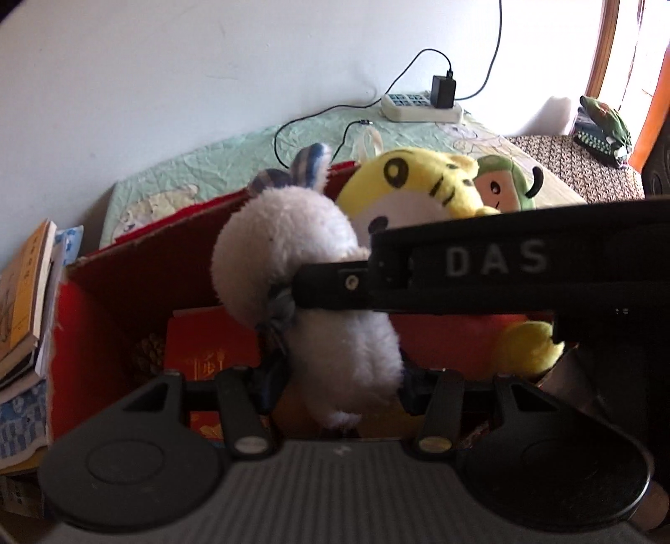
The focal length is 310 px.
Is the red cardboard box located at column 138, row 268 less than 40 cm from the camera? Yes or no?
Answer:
yes
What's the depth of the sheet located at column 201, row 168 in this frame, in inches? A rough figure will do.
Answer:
18 in
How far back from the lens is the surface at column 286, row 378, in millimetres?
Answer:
125 mm
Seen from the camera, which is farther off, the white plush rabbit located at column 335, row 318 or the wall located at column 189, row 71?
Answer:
the wall
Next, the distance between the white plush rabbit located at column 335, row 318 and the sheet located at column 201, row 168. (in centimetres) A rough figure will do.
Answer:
48 cm
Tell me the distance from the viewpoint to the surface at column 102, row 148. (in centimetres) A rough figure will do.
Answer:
41 cm
